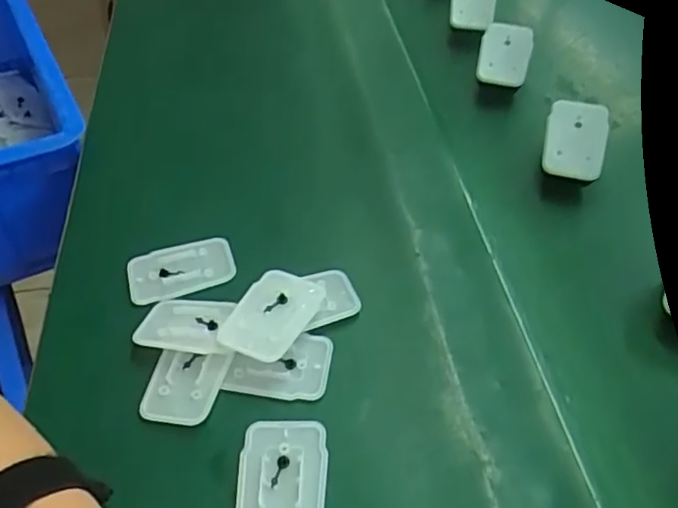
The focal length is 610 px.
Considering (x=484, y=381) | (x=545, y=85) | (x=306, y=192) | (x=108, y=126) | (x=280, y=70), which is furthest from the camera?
(x=306, y=192)

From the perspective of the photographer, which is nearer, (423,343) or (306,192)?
(423,343)

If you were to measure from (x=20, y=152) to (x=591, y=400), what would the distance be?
44.1 centimetres

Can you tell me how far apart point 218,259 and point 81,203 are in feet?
2.64

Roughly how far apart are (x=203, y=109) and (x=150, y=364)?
0.61 m

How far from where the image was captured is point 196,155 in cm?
101.0

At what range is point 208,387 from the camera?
34.3cm

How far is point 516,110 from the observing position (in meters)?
0.51

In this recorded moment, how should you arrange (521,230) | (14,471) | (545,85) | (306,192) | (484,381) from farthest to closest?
(306,192) > (545,85) > (521,230) > (484,381) > (14,471)

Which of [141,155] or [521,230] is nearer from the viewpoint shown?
[521,230]

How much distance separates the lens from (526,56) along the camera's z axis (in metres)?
0.50

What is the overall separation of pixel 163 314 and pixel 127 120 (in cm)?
65.5

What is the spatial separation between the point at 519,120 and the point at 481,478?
12.07 inches

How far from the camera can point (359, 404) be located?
0.34 metres

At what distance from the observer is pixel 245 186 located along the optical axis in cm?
110.3

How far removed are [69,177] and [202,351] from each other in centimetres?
25.3

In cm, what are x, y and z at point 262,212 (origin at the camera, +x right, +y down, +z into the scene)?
(-14.7, -7.9, 115.6)

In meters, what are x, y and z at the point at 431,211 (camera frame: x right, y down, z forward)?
(0.071, -0.033, 0.465)

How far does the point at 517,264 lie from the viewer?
1.334 ft

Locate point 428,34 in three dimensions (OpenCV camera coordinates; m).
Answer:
(0.090, -0.222, 0.613)

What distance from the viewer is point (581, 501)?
29.8 centimetres

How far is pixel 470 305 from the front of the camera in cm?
37.8

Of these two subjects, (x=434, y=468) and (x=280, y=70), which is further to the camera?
(x=280, y=70)
